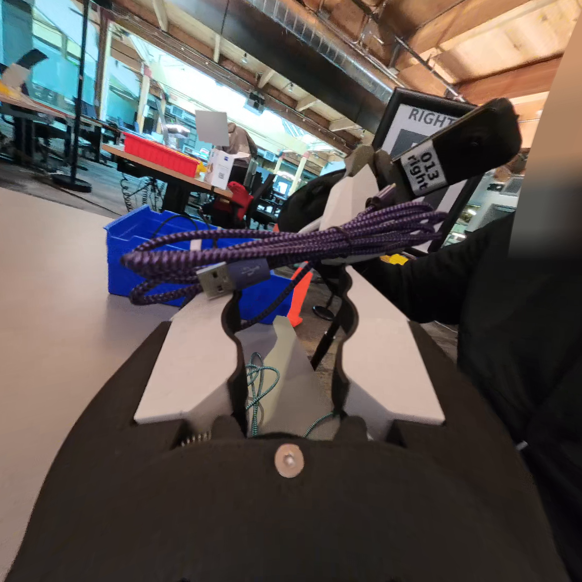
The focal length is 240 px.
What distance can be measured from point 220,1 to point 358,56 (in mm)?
1842

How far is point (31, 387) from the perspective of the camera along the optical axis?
21.3cm

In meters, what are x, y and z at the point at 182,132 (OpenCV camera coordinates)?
(-1.377, -2.025, 3.110)

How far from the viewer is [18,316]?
0.272m

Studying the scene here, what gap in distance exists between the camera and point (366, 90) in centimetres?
386.8

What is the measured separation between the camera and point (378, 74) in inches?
133.26

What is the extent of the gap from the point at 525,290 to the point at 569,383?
0.362ft

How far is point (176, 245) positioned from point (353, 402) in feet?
1.726

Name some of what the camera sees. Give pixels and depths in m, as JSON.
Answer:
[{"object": "blue bin", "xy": [132, 239], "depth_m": 0.326}]

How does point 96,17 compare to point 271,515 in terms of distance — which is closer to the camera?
point 271,515

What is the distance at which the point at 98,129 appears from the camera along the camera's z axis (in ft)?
14.402

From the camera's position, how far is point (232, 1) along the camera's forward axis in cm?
304.3

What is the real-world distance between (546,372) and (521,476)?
289 millimetres

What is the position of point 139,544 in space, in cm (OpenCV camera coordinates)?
(-2.4, 4.1, 3.9)

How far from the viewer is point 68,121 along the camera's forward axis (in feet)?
10.056

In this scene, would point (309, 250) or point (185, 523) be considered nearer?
point (185, 523)

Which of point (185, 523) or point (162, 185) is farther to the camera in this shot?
point (162, 185)

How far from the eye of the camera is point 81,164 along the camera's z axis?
4.205 m
